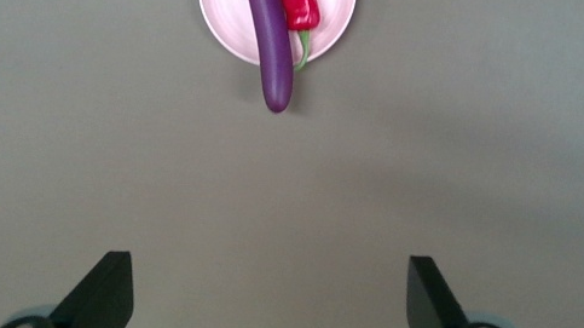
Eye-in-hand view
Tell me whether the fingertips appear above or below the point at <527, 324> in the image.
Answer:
Above
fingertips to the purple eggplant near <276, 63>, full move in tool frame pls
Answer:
1.9 cm left, then 7.7 cm up, then 40.1 cm forward
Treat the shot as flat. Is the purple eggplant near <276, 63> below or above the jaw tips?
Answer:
Above
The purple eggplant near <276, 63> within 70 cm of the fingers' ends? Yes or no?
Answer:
Yes
